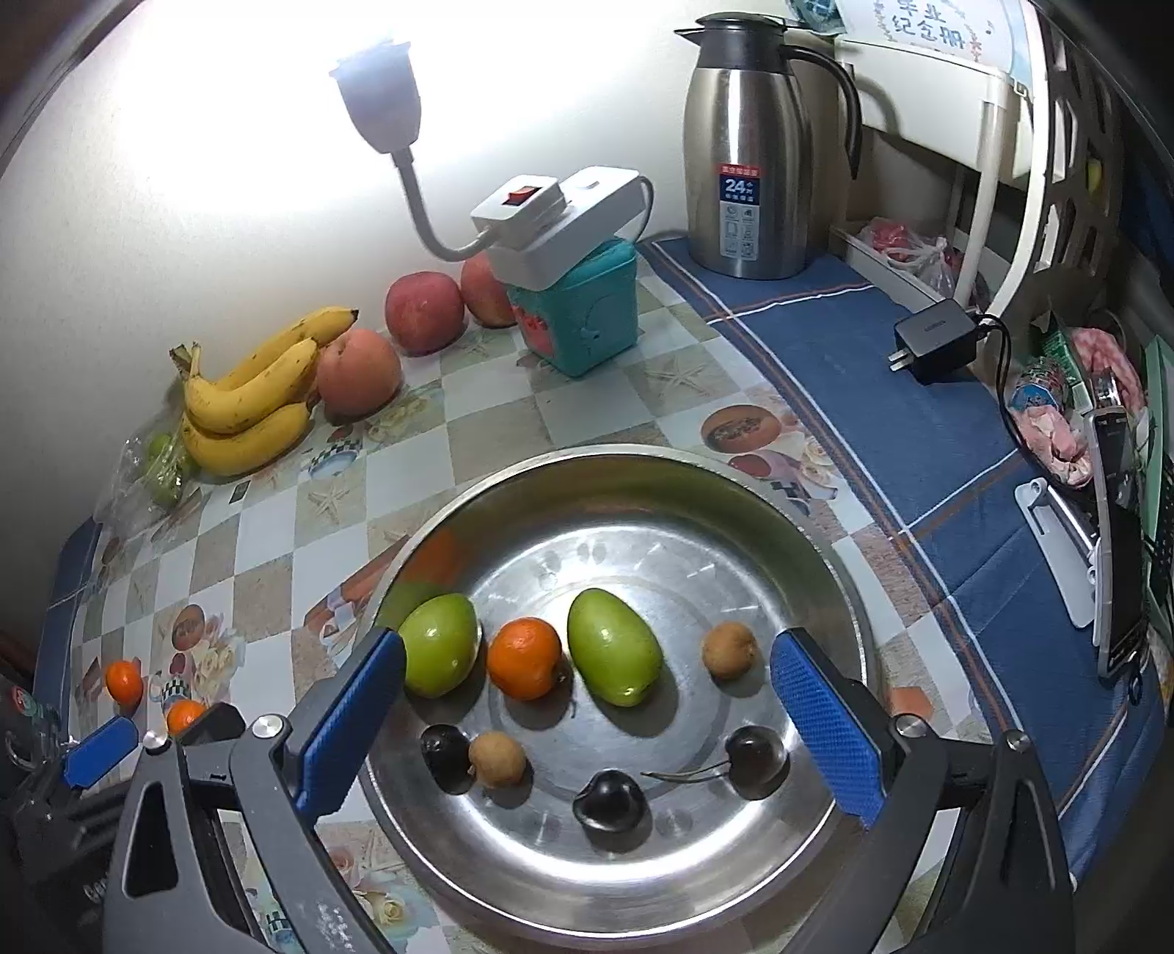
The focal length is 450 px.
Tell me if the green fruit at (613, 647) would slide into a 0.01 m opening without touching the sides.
No
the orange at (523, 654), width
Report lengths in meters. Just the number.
0.031
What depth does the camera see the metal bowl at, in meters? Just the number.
0.233
